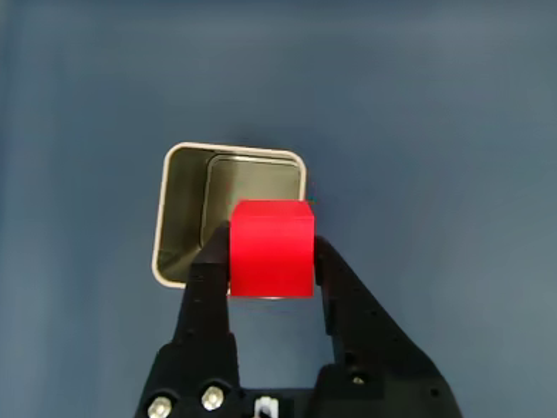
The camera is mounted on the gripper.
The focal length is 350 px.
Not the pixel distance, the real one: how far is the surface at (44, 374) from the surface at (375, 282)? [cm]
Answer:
About 23.7 cm.
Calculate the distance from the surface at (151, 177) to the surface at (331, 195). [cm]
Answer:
About 12.5 cm.
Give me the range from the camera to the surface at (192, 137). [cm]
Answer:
About 23.8 cm.
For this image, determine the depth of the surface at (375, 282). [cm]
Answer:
About 24.2 cm.
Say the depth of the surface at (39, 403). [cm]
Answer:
About 26.6 cm.
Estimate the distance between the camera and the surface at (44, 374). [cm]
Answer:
About 26.3 cm.
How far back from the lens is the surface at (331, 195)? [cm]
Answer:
About 23.6 cm.
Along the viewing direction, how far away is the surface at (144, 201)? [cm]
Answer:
About 24.5 cm.
